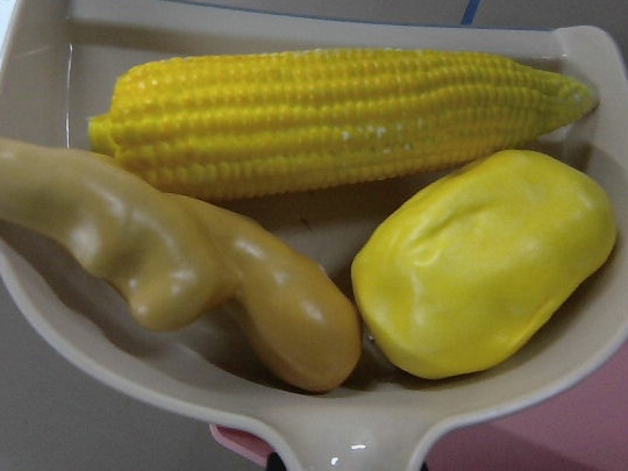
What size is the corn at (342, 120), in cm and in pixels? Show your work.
Actual size ≈ 18.4 cm
Edges: (89, 135), (594, 106)
Apparent size = √((594 − 89)² + (135 − 106)²) = 506 px
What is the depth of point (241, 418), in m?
0.132
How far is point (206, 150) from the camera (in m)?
0.165
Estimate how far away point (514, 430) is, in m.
0.376
